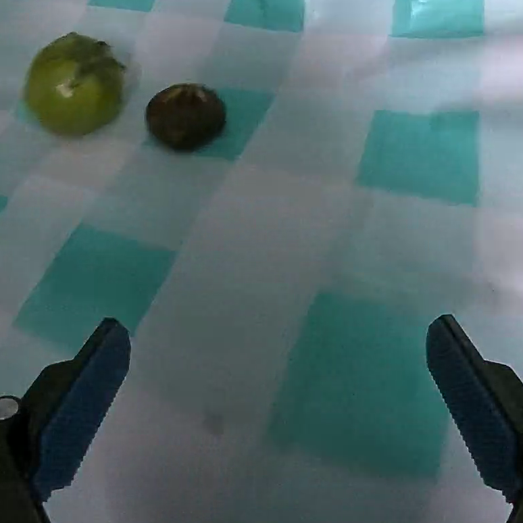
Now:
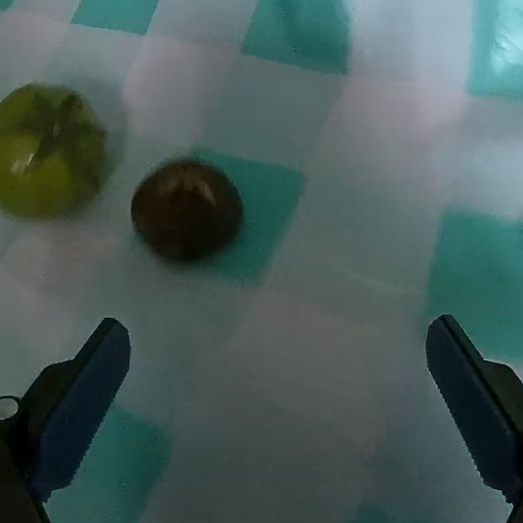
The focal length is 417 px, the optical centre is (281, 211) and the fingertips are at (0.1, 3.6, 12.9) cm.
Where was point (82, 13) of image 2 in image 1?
out of view
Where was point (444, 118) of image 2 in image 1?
[376, 55]
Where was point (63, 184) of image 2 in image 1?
[93, 102]
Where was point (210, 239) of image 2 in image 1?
[203, 129]
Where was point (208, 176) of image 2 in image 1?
[203, 89]
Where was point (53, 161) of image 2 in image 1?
[88, 82]
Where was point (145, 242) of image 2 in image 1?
[156, 135]
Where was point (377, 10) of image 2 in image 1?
out of view
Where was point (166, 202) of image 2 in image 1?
[172, 104]
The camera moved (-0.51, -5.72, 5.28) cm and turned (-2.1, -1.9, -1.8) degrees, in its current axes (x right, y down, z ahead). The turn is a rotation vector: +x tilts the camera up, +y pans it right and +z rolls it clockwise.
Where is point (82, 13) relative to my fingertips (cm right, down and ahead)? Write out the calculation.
Same point in image 1: out of view, so can't triangulate
Depth by eye ~ 20.9 cm
Right of the camera ~ -12.0 cm
Down from the camera ~ -11.9 cm
From the fingertips = (right, down, depth) - fingertips = (-12.0, -11.9, 20.9) - (0.1, 3.6, 12.9) = (-12.1, -15.5, 8.0) cm
Would the fingertips close on that exact spot? no
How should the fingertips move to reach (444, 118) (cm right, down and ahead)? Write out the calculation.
Same point in image 1: (376, 55)
Lens distortion: too large to triangulate
Depth by eye ~ 16.9 cm
Right of the camera ~ 7.1 cm
Down from the camera ~ -4.1 cm
From the fingertips = (right, down, depth) - fingertips = (7.1, -4.1, 16.9) - (0.1, 3.6, 12.9) = (7.0, -7.7, 4.0) cm
Would the fingertips close on that exact spot? no
